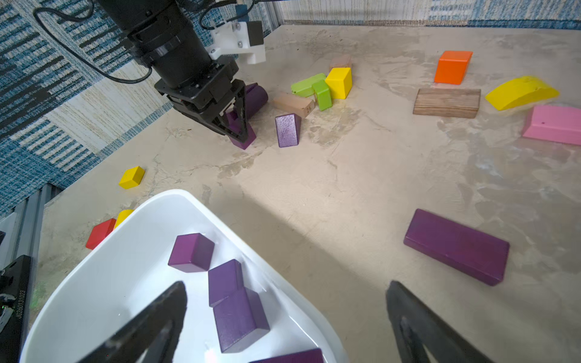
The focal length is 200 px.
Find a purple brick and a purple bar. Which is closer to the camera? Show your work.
Purple brick: pixel (463, 247), depth ~ 15.0 cm
Purple bar: pixel (224, 276), depth ~ 19.2 cm
Depths: 15.0 < 19.2
Closer: purple brick
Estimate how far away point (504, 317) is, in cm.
13.5
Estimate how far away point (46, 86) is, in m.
0.412
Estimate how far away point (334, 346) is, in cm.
10.0
